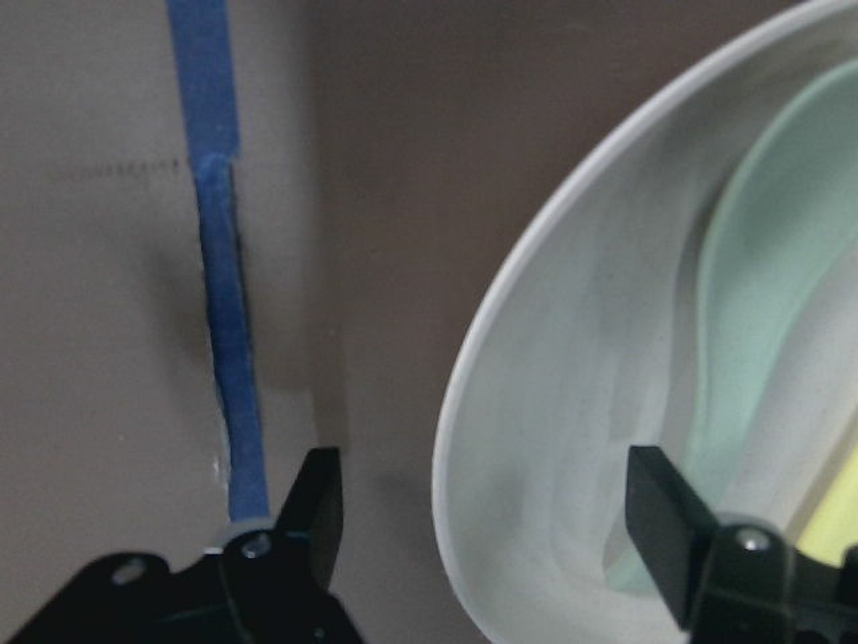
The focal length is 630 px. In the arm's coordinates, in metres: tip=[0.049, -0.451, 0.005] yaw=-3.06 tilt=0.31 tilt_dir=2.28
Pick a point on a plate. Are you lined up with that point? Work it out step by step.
Plate: at (563, 443)
Where the gripper would land: (479, 456)
Gap right in the image ≈ 0.024 m
Gap up in the image ≈ 0.000 m
Image right, in the arm's axes = (cos(yaw), sin(yaw)) = (cos(-3.06), sin(-3.06)) = (-0.997, -0.082)
Image up, in the arm's axes = (-sin(yaw), cos(yaw)) = (0.082, -0.997)
Move = gap right · image right + gap up · image up = 0.024 · (-0.997, -0.082) + 0.000 · (0.082, -0.997) = (-0.024, -0.002) m
Target = tip + move = (0.049, -0.451) + (-0.024, -0.002) = (0.025, -0.453) m
Distance to move = √((-0.024)² + (-0.002)²) = 0.024 m
Lined up (within 0.02 m)? 0.024 ≥ 0.02, so no
